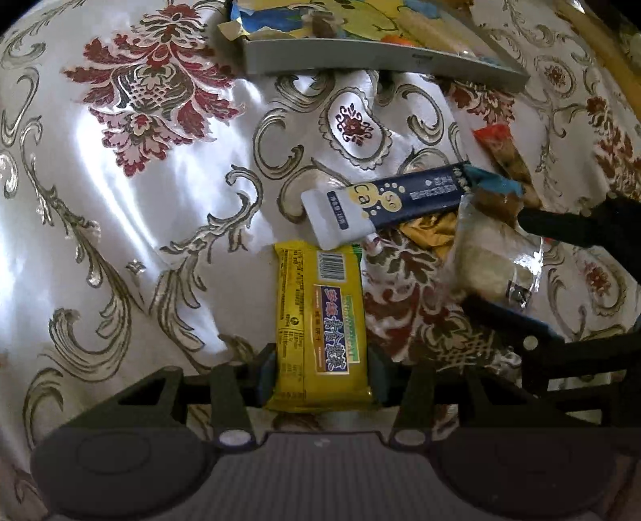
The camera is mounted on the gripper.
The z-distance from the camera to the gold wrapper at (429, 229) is 0.226 m.
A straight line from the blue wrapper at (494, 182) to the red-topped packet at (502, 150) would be 0.074 m long.
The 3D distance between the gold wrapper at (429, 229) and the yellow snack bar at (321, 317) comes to 0.123 m.
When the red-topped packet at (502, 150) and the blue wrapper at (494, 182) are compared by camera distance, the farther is the red-topped packet.
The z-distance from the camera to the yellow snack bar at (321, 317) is 0.158 m.
